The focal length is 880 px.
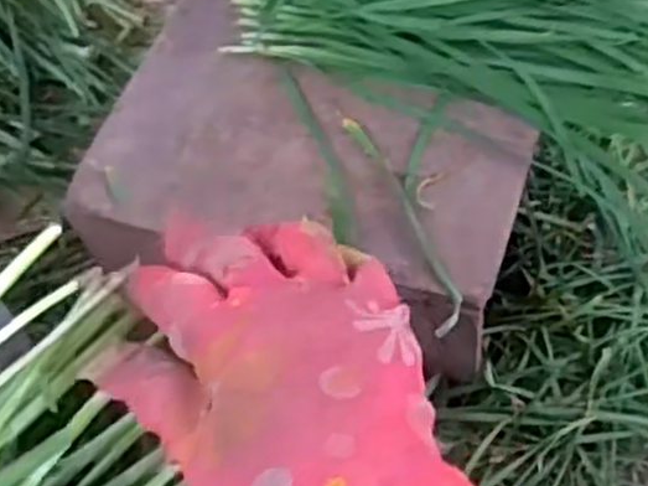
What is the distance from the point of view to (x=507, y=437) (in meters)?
0.610

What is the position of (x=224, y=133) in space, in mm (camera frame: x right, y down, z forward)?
(-68, -76, 618)

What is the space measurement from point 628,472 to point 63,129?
23.57 inches

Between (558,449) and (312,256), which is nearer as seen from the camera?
(312,256)

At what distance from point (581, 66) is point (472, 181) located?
0.115 metres

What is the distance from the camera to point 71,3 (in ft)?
3.044

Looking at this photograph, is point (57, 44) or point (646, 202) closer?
point (646, 202)

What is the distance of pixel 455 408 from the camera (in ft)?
2.030

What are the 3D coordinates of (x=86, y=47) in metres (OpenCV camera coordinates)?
(-0.239, -0.198, 0.912)

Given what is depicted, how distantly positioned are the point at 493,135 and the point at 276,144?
14.8 cm

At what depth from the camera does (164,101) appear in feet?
2.090

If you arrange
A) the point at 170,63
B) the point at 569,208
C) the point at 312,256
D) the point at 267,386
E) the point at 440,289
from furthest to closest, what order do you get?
1. the point at 569,208
2. the point at 170,63
3. the point at 440,289
4. the point at 312,256
5. the point at 267,386

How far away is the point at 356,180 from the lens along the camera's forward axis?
57.9 cm

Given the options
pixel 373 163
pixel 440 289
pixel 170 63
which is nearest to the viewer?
pixel 440 289

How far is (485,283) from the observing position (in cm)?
53.1

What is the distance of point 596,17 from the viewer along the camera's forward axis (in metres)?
0.589

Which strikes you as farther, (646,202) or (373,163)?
(646,202)

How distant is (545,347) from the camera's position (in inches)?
26.04

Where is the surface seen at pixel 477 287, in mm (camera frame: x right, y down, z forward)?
(93, 27, 531)

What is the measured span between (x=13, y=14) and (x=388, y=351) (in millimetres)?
745

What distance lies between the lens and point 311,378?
0.911 ft

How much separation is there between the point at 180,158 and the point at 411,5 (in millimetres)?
189

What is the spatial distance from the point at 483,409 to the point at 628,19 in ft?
0.952
